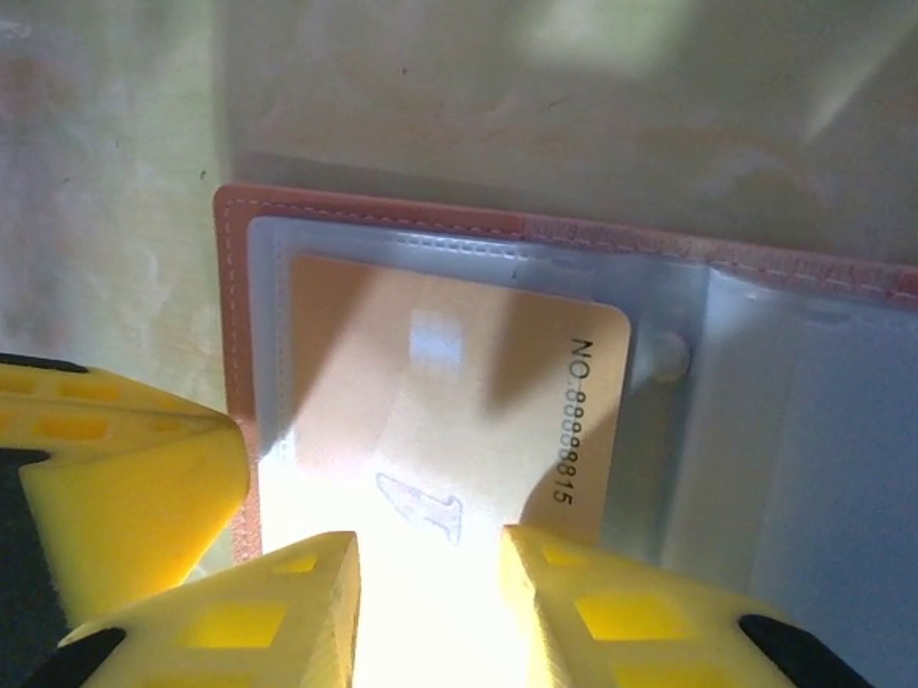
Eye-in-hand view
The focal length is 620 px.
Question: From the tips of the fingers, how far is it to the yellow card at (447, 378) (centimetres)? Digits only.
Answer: 3

